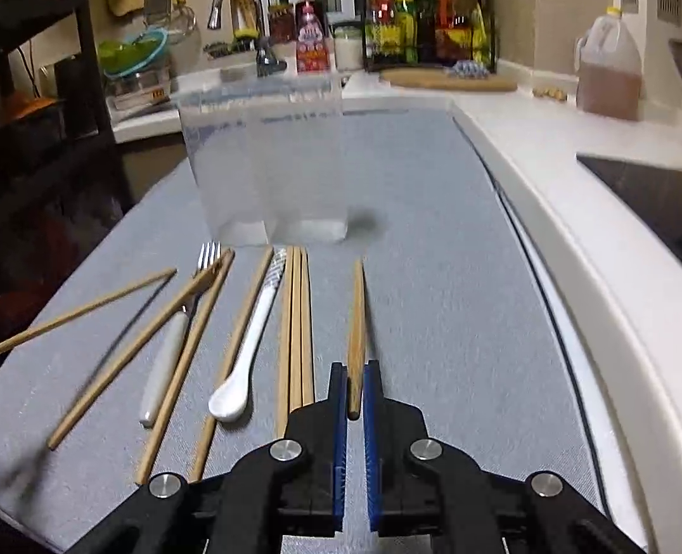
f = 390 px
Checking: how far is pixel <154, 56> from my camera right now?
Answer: The camera sees pixel <154, 56> at a depth of 104.7 cm.
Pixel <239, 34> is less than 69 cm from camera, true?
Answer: nope
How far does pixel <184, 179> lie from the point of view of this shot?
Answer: Looking through the camera, pixel <184, 179> is about 56.8 cm away.
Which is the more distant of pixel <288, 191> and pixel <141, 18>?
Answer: Of pixel <288, 191> and pixel <141, 18>, the one with the larger depth is pixel <141, 18>.
